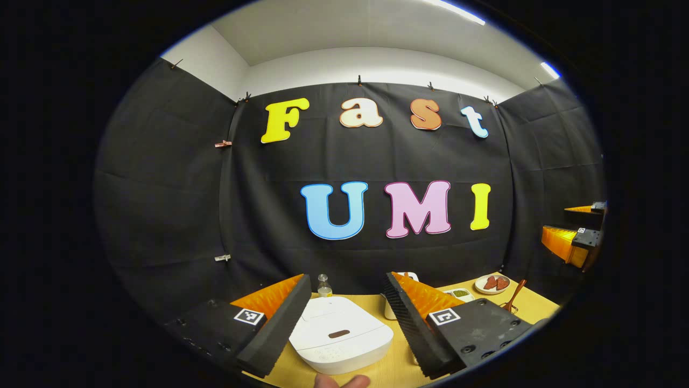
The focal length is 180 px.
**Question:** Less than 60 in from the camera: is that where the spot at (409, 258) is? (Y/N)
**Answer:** Y

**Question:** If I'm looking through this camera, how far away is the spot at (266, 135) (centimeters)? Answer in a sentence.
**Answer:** From the lens, the spot at (266, 135) is about 86.2 cm away.

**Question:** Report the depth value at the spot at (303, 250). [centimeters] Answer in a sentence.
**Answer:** The z-distance from the camera to the spot at (303, 250) is 82.6 cm.

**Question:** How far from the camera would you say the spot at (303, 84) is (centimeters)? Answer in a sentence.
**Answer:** The z-distance from the camera to the spot at (303, 84) is 89.5 cm.

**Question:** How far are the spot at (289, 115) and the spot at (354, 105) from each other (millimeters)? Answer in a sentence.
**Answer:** The distance from the spot at (289, 115) to the spot at (354, 105) is 385 mm.

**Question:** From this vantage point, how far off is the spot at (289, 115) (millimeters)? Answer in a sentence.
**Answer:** The camera is separated from the spot at (289, 115) by 867 mm.

